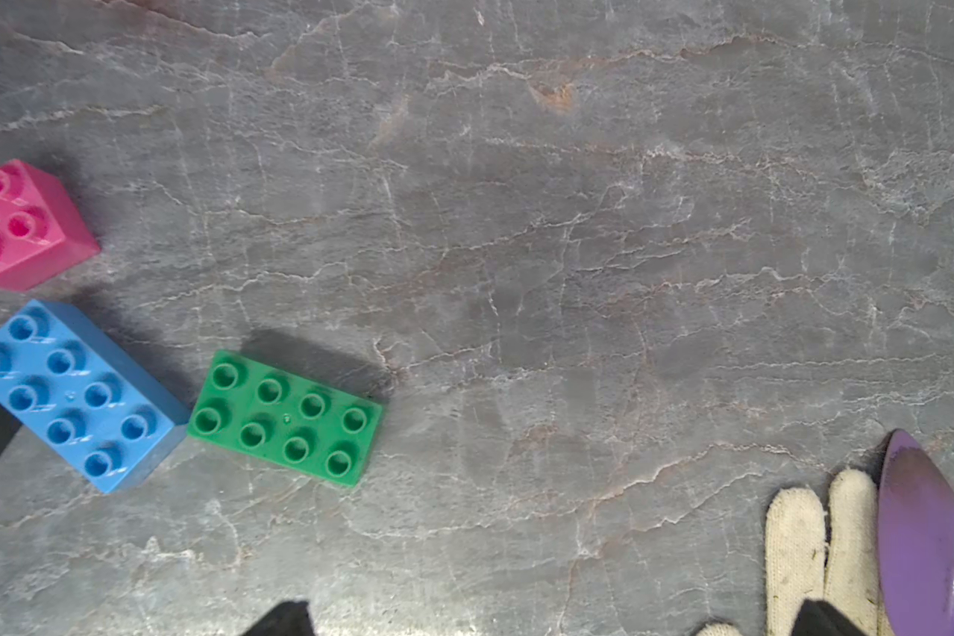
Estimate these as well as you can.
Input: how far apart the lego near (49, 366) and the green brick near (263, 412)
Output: About 7.0 cm.
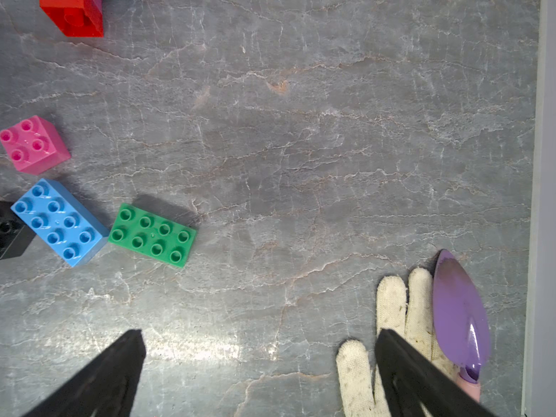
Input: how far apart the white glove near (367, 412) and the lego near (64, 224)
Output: About 31.2 cm.
